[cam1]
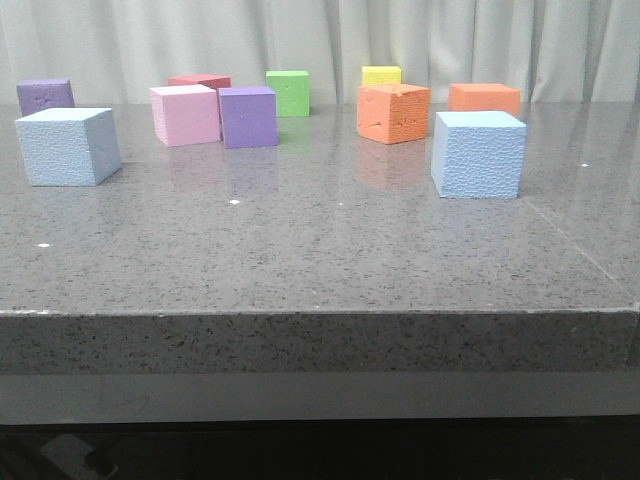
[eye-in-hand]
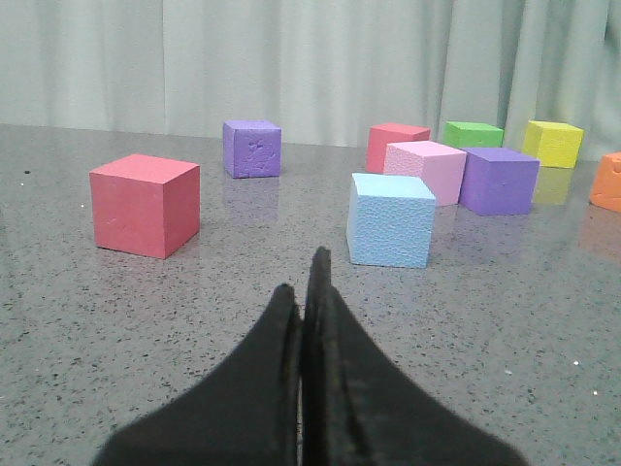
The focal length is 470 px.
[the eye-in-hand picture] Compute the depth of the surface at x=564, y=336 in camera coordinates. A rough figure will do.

30 cm.

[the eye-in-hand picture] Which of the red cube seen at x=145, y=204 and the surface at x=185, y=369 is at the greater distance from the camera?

The red cube seen at x=145, y=204.

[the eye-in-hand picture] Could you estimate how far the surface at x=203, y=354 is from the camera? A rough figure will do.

26 cm.

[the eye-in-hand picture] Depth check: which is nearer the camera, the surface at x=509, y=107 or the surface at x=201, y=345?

The surface at x=201, y=345.

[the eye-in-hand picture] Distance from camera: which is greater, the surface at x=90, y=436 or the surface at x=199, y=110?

The surface at x=199, y=110.

